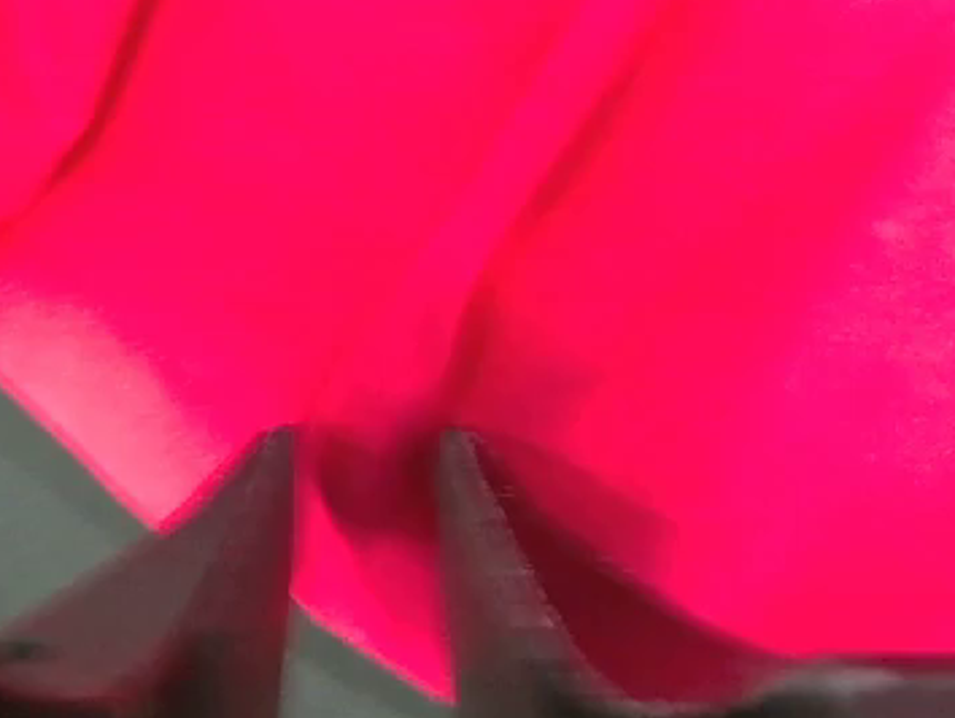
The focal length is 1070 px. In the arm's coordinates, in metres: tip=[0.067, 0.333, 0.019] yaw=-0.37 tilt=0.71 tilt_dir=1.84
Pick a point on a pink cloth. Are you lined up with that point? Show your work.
Pink cloth: at (656, 76)
Where the gripper would land if lowered straight down: (365, 457)
Offset right in the image ≈ 0.035 m
Offset up in the image ≈ 0.053 m
Image right, in the arm's axes = (cos(yaw), sin(yaw)) = (cos(-0.37), sin(-0.37)) = (0.932, -0.362)
Image up, in the arm's axes = (-sin(yaw), cos(yaw)) = (0.362, 0.932)
Move = offset right × image right + offset up × image up = 0.035 × (0.932, -0.362) + 0.053 × (0.362, 0.932) = (0.052, 0.037) m
Goal = tip + move = (0.067, 0.333) + (0.052, 0.037) = (0.119, 0.370) m
Distance to move = √(0.052² + 0.037²) = 0.064 m
Lined up (within 0.02 m)? 0.064 ≥ 0.02, so no
